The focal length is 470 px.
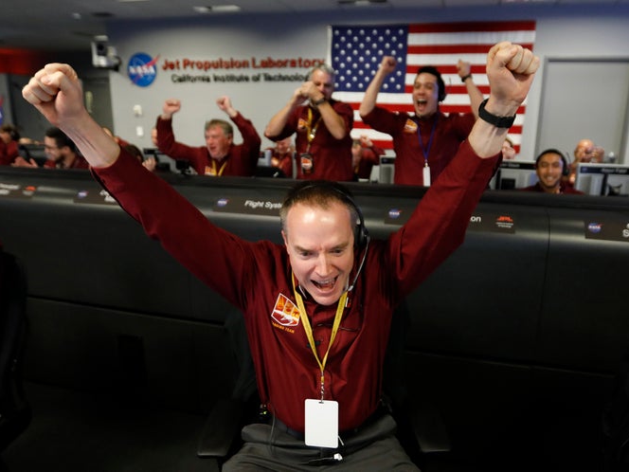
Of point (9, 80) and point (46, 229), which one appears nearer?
point (46, 229)

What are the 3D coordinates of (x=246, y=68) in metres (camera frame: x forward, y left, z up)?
(7.14, 1.02, 2.51)

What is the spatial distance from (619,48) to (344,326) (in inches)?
247

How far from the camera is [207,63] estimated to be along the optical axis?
23.9ft

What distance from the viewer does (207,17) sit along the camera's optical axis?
23.2 ft

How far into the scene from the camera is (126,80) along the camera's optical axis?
783cm

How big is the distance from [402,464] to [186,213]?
2.75ft

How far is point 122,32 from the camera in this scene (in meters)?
7.68

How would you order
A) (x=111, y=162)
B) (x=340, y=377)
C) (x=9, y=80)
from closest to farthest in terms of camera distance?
(x=111, y=162)
(x=340, y=377)
(x=9, y=80)

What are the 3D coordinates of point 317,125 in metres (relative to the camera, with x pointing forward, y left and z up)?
(2.92, -0.02, 0.68)

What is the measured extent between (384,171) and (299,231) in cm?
248

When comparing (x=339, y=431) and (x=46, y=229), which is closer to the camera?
(x=339, y=431)

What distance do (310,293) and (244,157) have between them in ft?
7.86

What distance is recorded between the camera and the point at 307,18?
6.68 meters

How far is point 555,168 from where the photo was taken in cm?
283

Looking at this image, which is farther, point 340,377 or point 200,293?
point 200,293

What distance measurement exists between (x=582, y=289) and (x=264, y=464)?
1.16 metres

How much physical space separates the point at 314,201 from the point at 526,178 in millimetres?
2485

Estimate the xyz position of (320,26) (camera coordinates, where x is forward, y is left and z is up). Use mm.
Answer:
(6656, -88, 2952)

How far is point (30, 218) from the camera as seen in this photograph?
222cm

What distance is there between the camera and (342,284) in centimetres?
118

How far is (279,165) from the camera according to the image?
4848 mm

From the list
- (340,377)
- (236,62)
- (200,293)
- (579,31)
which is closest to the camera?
(340,377)
